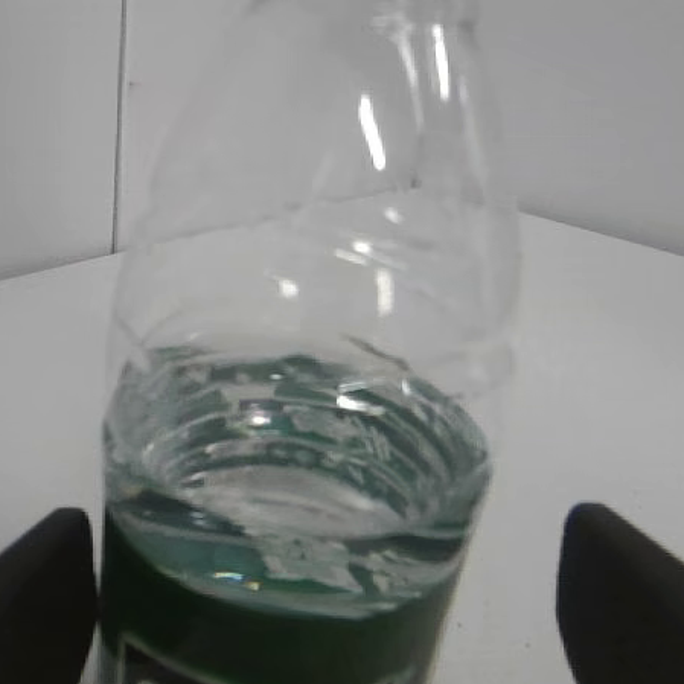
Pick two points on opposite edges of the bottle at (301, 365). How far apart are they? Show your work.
Actual size ≈ 18.6 cm
Opposite edges: (111, 361), (507, 370)
Size in pixels = sqrt((507 - 111)^2 + (370 - 361)^2) = 396 px
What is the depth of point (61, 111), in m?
0.372
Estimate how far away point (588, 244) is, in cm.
60.3
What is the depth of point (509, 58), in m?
0.640
